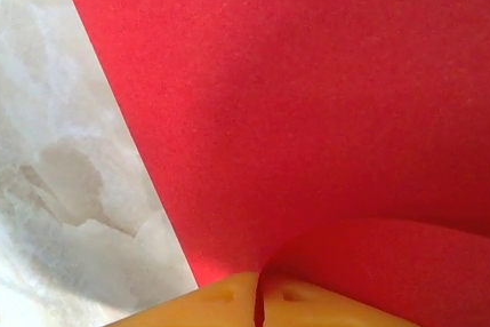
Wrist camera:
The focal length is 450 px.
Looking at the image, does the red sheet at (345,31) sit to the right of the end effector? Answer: yes
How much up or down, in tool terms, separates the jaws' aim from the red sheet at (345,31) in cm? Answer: up: 5.8cm
